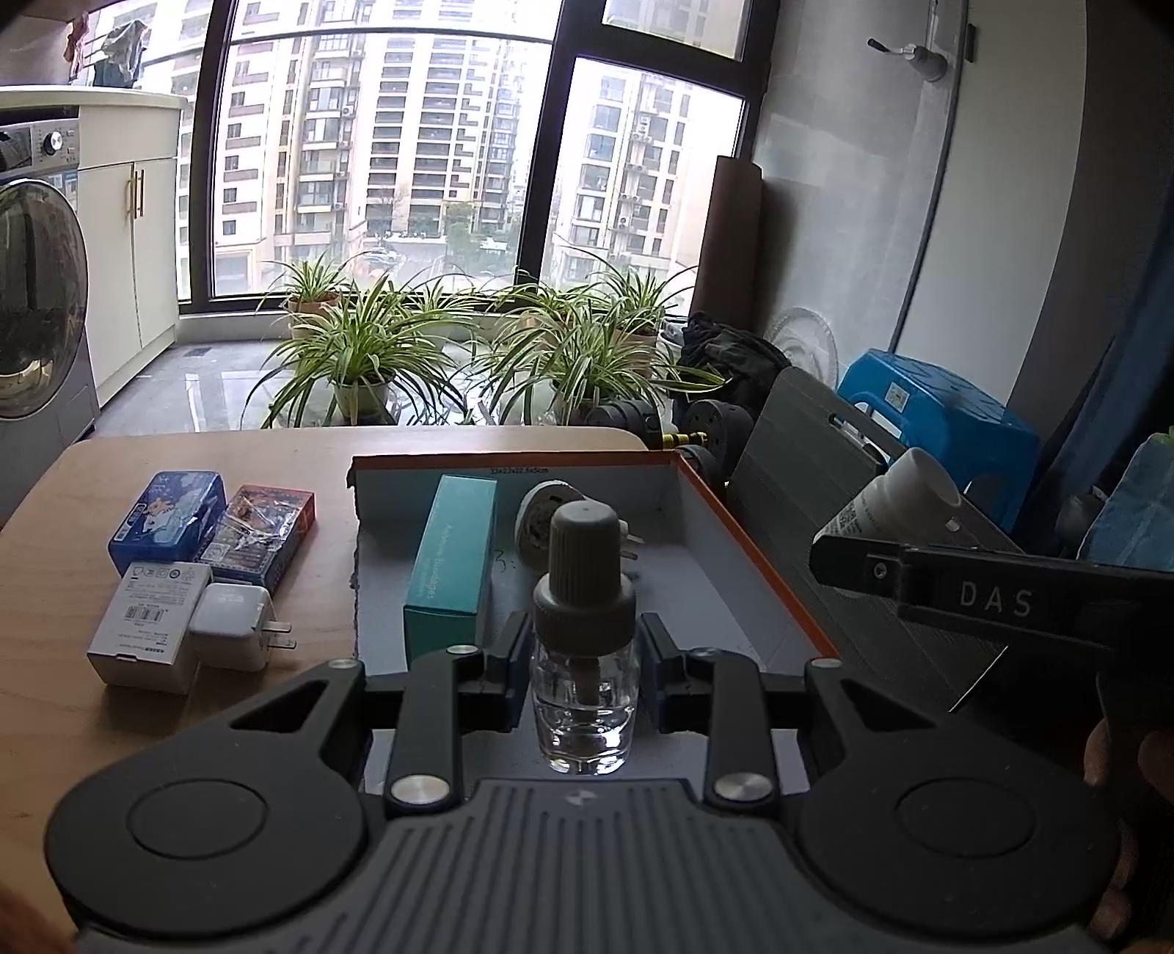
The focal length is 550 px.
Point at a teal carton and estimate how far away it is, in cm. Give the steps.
Location: (453, 565)
Edges: (412, 570), (490, 575)
Span in the image = √((490 − 412)² + (575 − 570)²) = 78 px
Physical span ≈ 3.3 cm
Distance from the camera = focal length × physical span / span in the image = 550 × 3.3 / 78 = 23.3 cm
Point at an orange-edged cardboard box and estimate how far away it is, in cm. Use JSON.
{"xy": [755, 565], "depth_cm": 30.8}
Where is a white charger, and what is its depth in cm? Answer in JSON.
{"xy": [237, 634], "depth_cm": 21.9}
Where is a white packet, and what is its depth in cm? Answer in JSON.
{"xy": [147, 634], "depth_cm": 20.3}
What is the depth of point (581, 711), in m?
0.133
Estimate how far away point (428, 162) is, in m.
1.484
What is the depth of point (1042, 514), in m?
0.652
